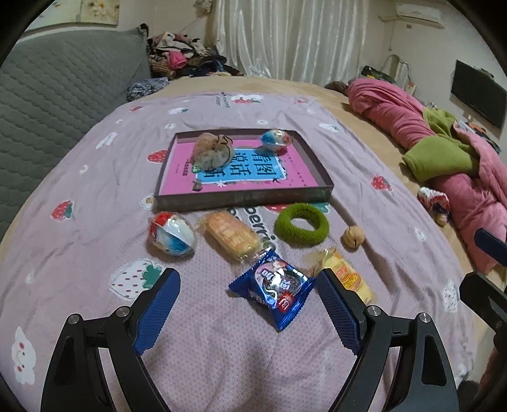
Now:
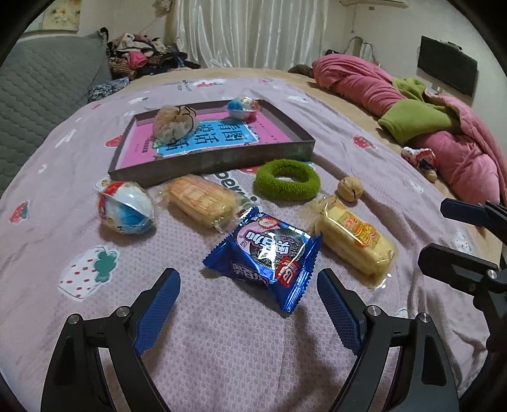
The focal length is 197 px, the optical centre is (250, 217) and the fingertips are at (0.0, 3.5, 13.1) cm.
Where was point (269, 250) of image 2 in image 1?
[276, 286]
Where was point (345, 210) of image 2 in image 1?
[341, 260]
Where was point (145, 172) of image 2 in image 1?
[186, 200]
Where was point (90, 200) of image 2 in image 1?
[136, 215]
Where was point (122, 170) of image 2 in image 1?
[166, 196]
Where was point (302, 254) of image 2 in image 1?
[298, 291]
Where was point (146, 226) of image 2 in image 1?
[188, 252]
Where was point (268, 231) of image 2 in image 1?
[278, 271]
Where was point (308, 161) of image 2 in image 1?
[326, 202]
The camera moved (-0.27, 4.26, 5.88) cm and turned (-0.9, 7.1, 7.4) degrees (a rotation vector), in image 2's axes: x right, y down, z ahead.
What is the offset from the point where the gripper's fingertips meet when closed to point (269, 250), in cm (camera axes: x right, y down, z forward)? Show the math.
Match in image 1: (276, 286)
Lens distortion: too large to triangulate
Depth by eye ≈ 14.0 cm
Right of the camera = (x − centre x) × depth ÷ focal length = (269 − 250) × 14.0 ÷ 197 = 1.4 cm
Down from the camera = (y − centre y) × depth ÷ focal length = (250 − 217) × 14.0 ÷ 197 = 2.3 cm
From the fingertips = (right, down, depth) − fingertips = (1.4, 2.3, 14.0) − (0.0, 3.5, 13.1) = (1.4, -1.2, 0.9) cm
Would closing now pinch that exact spot? maybe
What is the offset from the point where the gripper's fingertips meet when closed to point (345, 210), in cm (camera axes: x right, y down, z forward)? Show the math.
Match in image 1: (341, 260)
Lens distortion: too large to triangulate
Depth by eye ≈ 17.1 cm
Right of the camera ≈ 9.1 cm
Down from the camera ≈ -0.7 cm
From the fingertips = (right, down, depth) − fingertips = (9.1, -0.7, 17.1) − (0.0, 3.5, 13.1) = (9.1, -4.2, 4.0) cm
Would closing now pinch that exact spot? no
